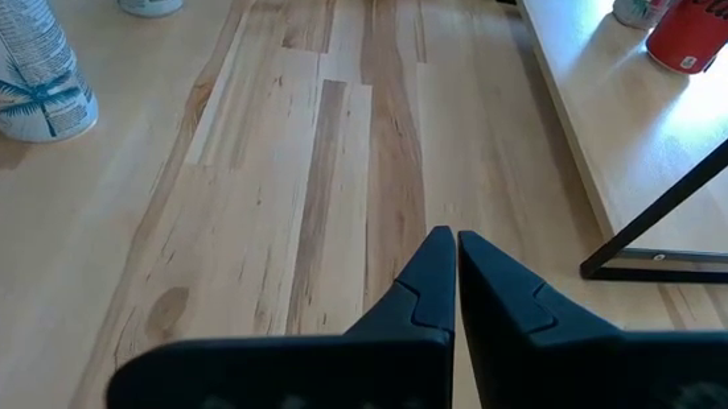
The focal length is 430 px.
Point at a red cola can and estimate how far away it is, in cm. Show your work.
Location: (716, 4)
Edges: (677, 0), (726, 40)
Size in the image = √((726 − 677)² + (40 − 0)²) = 63 px
Actual size ≈ 6.0 cm
Depth = focal length × actual size ÷ size in the image = 430 × 6.0 ÷ 63 = 41.0 cm
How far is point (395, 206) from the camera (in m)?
0.321
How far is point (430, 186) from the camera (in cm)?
34.0
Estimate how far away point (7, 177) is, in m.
0.268
